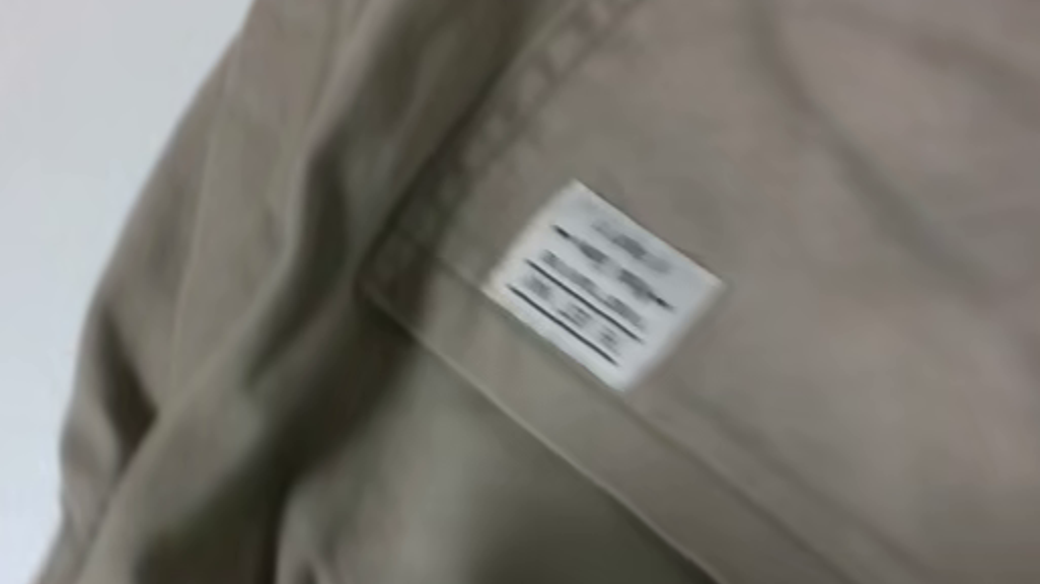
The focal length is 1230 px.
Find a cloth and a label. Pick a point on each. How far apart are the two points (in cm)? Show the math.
Cloth: pixel (592, 574), depth ≈ 20.5 cm
Label: pixel (605, 282), depth ≈ 21.8 cm
Difference across the image ≈ 5.1 cm
Depth difference = 21.8 − 20.5 = 1.3 cm
Straight-line distance = √(difference across the image² + depth difference²) = √(5.1² + 1.3²) = 5.3 cm
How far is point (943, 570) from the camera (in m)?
0.190
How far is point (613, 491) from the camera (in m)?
0.209
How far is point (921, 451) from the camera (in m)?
0.197
